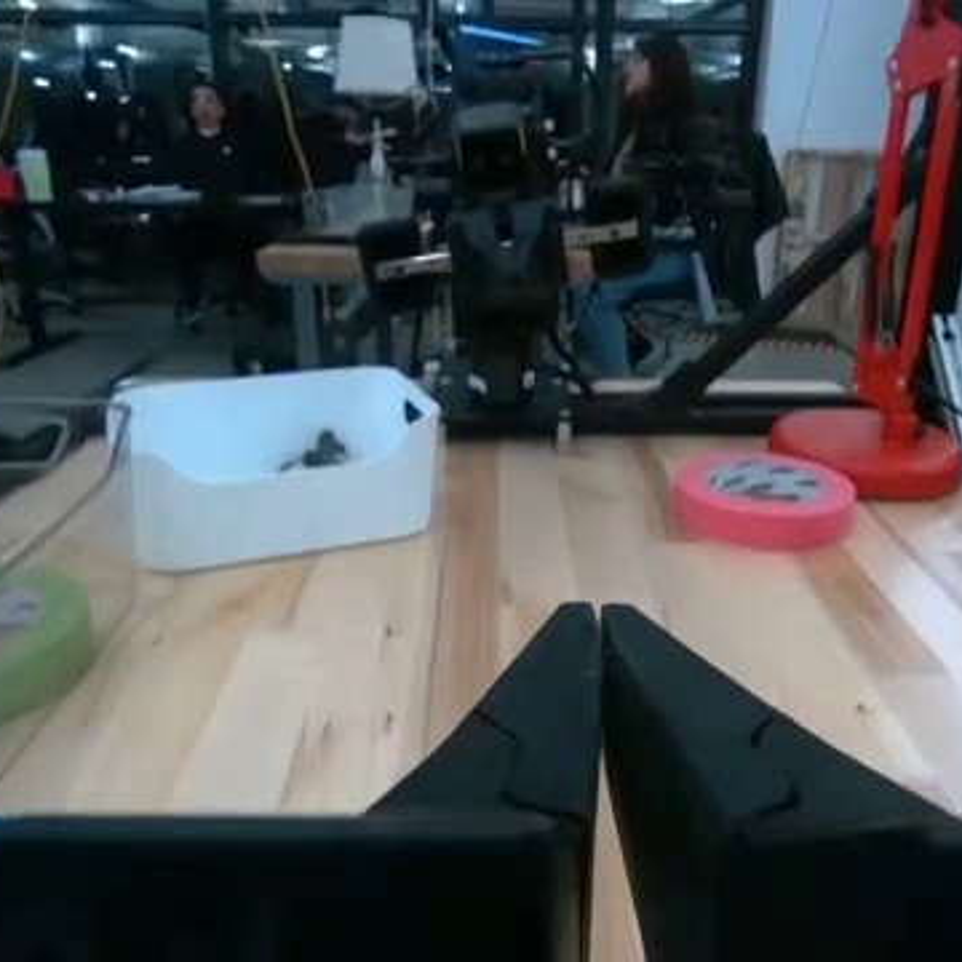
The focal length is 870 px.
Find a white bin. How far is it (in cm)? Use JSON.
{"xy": [228, 511], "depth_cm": 50.6}
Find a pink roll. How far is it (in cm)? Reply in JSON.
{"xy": [757, 498], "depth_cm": 57.1}
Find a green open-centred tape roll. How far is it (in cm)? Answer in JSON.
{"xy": [14, 645], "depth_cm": 39.3}
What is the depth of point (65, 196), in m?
4.037
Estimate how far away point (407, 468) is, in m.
0.543
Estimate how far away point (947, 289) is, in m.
0.694
